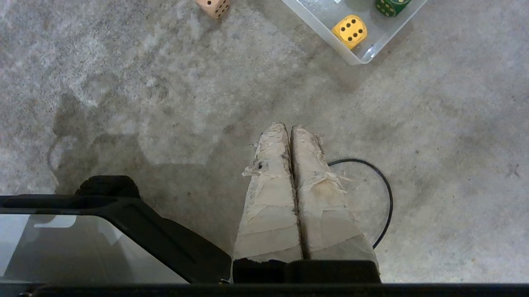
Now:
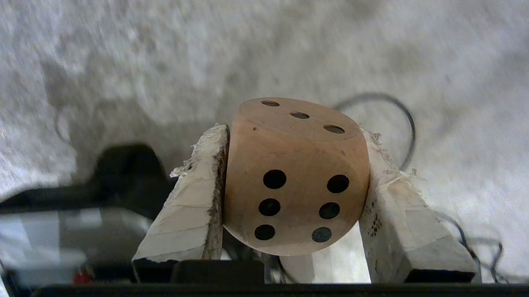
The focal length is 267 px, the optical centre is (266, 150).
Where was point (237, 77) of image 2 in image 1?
[234, 129]
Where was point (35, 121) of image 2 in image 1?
[30, 147]
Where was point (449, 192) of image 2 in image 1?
[430, 267]
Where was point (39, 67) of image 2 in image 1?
[57, 98]
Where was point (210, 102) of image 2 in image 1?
[205, 148]
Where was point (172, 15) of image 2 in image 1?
[188, 72]
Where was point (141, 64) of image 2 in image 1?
[151, 107]
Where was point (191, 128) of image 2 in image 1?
[182, 171]
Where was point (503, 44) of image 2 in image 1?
[459, 129]
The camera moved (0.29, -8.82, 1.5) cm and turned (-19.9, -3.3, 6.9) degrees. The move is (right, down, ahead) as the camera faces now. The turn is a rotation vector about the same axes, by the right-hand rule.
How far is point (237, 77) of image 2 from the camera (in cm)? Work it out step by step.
Match in image 1: (234, 129)
Lens distortion: small
Without the rotation = (234, 129) rotated by (19.9, 3.3, -6.9) degrees = (239, 33)
Parallax in y = 33 − 77 = -44 px
Pixels from centre = 33 − 150 = -117 px
Depth = (focal length × move down − pixels from centre × move ahead) / parallax = (267 × (-8.82) − (-117) × 1.5) / (-44) = (-2354.94 − (-175.5)) / (-44) = -2179.44 / (-44) = 49.5 cm
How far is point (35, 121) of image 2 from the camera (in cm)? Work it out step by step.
Match in image 1: (30, 147)
Lens distortion: small
Without the rotation = (30, 147) rotated by (19.9, 3.3, -6.9) degrees = (42, 81)
Parallax in y = 81 − 121 = -40 px
Pixels from centre = 81 − 150 = -69 px
Depth = (focal length × move down − pixels from centre × move ahead) / parallax = (267 × (-8.82) − (-69) × 1.5) / (-40) = (-2354.94 − (-103.5)) / (-40) = -2251.44 / (-40) = 56.3 cm
